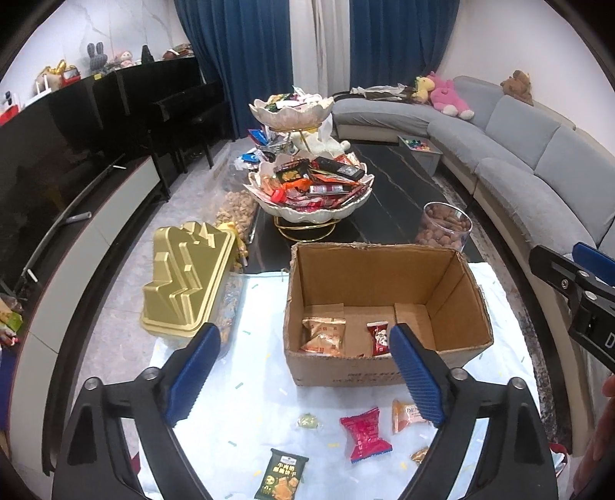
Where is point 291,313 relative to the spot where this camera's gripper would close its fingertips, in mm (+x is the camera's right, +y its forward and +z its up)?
(-14, 120, -22)

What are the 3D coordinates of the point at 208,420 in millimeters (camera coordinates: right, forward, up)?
(-147, 278, -242)

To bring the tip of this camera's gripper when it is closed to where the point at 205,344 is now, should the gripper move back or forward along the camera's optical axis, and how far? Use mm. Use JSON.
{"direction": "back", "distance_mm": 39}

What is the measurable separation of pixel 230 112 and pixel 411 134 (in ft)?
5.96

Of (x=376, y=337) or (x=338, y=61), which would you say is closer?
(x=376, y=337)

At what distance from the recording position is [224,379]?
0.33 meters

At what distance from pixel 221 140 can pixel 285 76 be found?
102.5 cm

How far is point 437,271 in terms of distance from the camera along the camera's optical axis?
0.32 m

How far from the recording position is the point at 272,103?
0.46m

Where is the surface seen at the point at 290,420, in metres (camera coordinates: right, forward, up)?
(-0.021, 0.282, -0.228)

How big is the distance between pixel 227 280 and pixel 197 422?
0.783 ft

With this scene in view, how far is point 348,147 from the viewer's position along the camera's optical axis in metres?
0.84

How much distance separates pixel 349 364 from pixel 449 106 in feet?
7.52

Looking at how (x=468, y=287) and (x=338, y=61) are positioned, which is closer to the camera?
(x=468, y=287)

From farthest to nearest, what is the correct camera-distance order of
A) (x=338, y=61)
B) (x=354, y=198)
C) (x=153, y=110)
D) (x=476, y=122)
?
(x=338, y=61)
(x=476, y=122)
(x=153, y=110)
(x=354, y=198)

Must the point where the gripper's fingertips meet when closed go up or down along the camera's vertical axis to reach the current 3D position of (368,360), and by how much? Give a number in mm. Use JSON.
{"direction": "down", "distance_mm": 57}

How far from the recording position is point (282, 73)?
1.79m

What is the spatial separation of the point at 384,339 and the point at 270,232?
35.4 centimetres

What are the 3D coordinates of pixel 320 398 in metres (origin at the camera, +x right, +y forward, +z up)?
(0.023, 0.304, -0.200)

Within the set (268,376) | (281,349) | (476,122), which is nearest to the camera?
(268,376)

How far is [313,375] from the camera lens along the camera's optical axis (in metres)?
0.25

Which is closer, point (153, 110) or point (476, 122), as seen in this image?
point (153, 110)

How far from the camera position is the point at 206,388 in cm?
31.4

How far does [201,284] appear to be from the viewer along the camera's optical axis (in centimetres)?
31.0

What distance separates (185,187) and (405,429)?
6.361ft

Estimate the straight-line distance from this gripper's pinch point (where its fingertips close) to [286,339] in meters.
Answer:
0.10

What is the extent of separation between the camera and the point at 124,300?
93.4 centimetres
